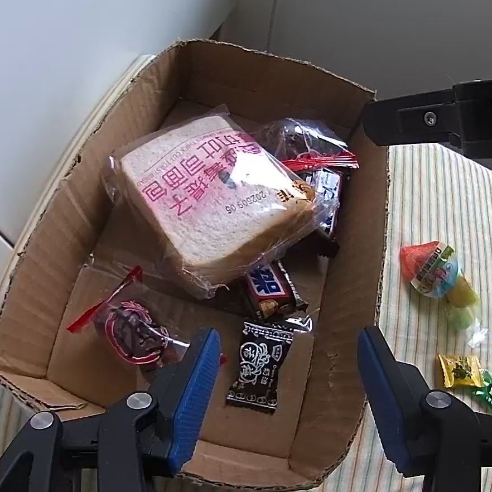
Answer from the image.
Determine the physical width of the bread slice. Approximately 7.7 centimetres.
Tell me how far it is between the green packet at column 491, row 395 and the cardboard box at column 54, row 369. The distance is about 30.8 centimetres.
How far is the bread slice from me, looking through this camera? Its depth is about 17.3 centimetres.
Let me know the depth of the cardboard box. Looks like 15.8 centimetres.
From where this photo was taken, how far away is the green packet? It's 21.6 centimetres away.
